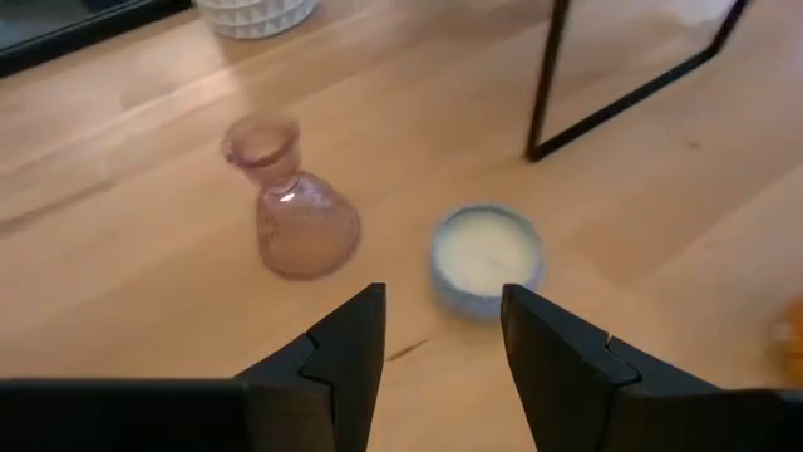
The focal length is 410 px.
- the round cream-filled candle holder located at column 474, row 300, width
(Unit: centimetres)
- 6.1 cm
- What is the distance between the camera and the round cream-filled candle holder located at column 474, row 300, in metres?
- 0.209 m
